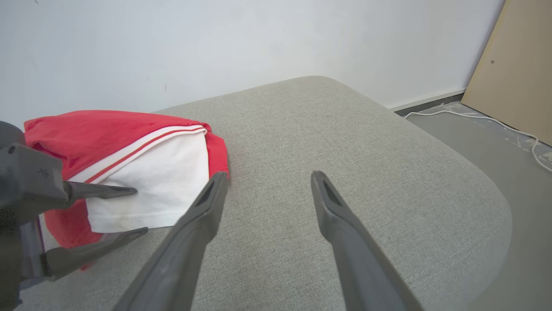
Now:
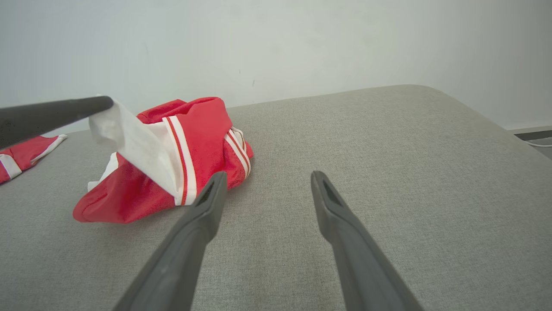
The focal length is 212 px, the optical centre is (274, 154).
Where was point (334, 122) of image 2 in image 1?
[236, 116]
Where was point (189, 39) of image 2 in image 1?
[82, 48]
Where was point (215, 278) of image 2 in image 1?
[113, 280]
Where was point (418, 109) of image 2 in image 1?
[309, 96]
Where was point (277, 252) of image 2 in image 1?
hidden
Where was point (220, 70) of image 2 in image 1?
[125, 79]
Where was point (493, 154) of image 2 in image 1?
[362, 124]
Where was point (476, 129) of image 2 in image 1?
[352, 106]
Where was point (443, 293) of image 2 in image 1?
[317, 240]
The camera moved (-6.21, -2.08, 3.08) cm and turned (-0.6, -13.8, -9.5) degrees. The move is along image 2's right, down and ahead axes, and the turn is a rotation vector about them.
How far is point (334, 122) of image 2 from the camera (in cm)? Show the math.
Same point in image 1: (236, 116)
Lens distortion: small
Corrected for the turn = (236, 116) rotated by (0.6, 13.8, 9.5) degrees = (294, 113)
Shift in x = 294 - 334 = -40 px
Pixels from centre = 294 - 274 = 20 px
Depth = (focal length * move right - pixels from centre * move ahead) / shift = (212 * (-6.21) - 20 * 3.08) / (-40) = (-1316.52 - 61.6) / (-40) = -1378.12 / (-40) = 34.5 cm
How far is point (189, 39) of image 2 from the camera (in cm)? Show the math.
Same point in image 1: (82, 48)
Lens distortion: too large to triangulate
Depth ≈ 52.1 cm
